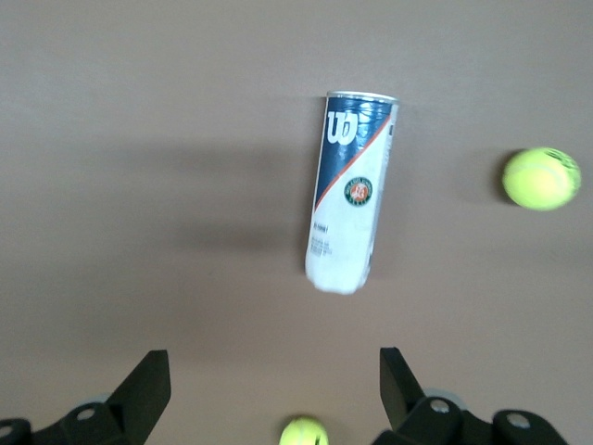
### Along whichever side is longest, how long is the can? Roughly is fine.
20 centimeters

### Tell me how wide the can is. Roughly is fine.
7 centimeters

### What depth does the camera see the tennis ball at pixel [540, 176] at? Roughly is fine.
36 centimeters

